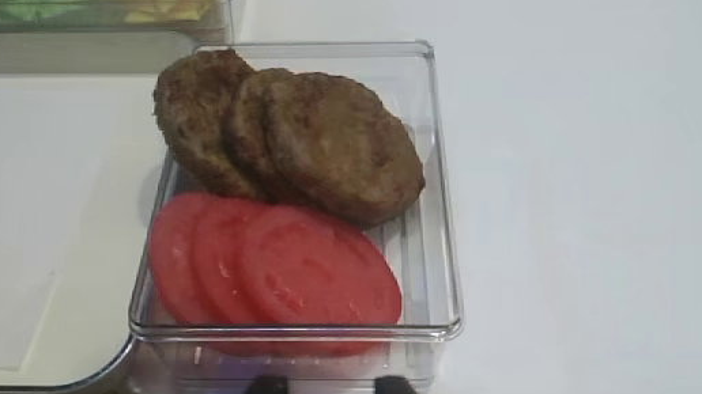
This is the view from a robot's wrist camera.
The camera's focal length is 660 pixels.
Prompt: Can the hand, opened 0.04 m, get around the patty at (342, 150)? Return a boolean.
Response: False

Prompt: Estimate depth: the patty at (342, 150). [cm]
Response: 32.1 cm

